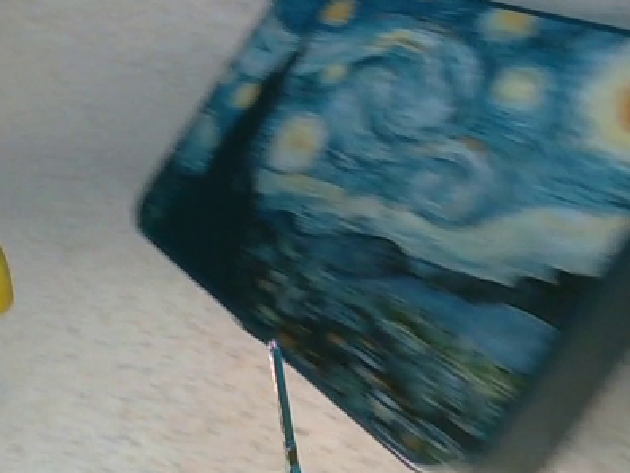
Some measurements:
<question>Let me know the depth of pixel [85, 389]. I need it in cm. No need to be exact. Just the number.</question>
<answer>34</answer>
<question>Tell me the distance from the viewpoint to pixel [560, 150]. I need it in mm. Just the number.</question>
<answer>168</answer>
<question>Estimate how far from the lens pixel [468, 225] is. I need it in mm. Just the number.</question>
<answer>173</answer>
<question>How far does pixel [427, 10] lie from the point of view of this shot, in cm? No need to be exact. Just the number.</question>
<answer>21</answer>
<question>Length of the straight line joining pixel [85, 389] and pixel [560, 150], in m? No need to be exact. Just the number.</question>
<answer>0.28</answer>
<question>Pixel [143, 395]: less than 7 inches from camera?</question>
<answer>no</answer>
